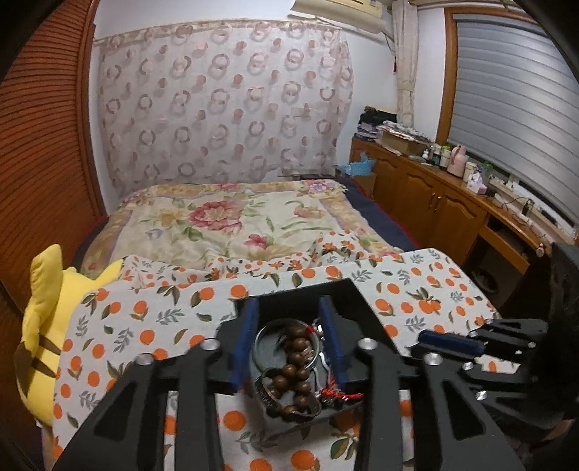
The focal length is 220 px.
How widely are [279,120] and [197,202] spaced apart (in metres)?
1.17

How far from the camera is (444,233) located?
121.2 centimetres

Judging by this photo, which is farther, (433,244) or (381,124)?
(381,124)

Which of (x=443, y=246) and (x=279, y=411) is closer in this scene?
(x=279, y=411)

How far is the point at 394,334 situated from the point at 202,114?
1.96 meters

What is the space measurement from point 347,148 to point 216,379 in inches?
93.08

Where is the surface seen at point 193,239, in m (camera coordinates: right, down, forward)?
(-0.377, -0.028, 0.825)

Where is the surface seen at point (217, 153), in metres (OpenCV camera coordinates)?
(-0.630, -0.821, 1.763)

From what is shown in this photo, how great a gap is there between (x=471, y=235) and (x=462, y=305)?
1.10 metres

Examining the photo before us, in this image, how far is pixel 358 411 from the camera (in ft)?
0.55

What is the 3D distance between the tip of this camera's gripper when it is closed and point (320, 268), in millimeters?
209

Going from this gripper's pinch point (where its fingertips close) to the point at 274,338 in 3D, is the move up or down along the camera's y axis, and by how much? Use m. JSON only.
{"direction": "down", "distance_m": 0.066}

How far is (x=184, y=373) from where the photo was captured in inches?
2.36

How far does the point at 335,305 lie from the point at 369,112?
7.122 ft

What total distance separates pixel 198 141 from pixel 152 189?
2.648 ft

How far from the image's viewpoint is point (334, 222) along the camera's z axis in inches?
39.74

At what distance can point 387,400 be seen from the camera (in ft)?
0.17

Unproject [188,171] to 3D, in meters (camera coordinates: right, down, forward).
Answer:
(-0.899, -0.668, 1.771)

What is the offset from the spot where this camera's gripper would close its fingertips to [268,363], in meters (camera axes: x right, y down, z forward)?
(-0.021, 0.086, 0.077)

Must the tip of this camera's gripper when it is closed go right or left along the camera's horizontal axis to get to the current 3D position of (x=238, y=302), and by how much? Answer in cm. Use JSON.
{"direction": "left", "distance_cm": 4.8}

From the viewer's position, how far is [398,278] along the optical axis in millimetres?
327

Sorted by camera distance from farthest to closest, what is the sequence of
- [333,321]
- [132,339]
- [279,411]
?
[132,339], [279,411], [333,321]

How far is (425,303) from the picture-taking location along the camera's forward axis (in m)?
0.28

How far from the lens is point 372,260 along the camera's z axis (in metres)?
0.36

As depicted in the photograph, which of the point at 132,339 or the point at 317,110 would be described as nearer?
the point at 132,339

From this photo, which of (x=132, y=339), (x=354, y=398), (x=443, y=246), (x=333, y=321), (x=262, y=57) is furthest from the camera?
(x=262, y=57)

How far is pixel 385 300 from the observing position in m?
0.29
